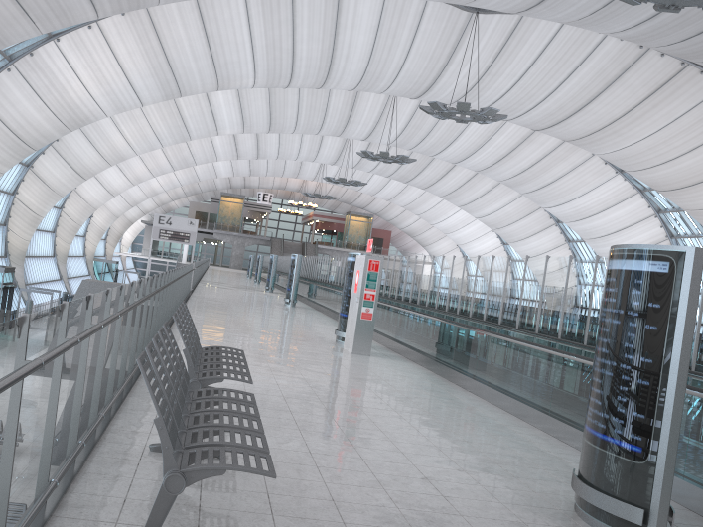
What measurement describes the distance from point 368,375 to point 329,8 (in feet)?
102

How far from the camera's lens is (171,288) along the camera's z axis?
1601 centimetres

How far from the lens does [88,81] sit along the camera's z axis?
139ft

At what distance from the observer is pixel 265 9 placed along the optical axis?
40.6m

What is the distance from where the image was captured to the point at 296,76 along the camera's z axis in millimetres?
46712

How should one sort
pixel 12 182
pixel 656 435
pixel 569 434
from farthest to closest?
pixel 12 182
pixel 569 434
pixel 656 435

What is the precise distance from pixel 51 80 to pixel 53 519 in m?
40.5

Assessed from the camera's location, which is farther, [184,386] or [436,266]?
[436,266]

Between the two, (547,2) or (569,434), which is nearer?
(569,434)

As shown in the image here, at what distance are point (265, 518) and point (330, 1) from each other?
38.0 meters

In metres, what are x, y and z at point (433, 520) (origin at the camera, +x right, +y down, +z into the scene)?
(0.50, 1.58, 5.42)

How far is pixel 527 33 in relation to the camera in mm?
42136

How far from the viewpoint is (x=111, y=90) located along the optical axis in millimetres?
43734

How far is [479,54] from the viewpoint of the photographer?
4374cm

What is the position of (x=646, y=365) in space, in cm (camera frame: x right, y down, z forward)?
(184, 64, 559)

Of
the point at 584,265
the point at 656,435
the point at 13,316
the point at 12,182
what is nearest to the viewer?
the point at 656,435

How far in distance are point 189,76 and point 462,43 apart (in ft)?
45.4

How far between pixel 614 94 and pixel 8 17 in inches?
1182

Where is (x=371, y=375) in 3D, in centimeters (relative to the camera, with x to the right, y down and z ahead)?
(29, 165, 1294)

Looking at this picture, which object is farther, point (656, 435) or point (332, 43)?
point (332, 43)

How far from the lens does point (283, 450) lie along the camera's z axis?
6812 mm

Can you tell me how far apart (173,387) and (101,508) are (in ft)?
2.50

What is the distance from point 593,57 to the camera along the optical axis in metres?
43.0
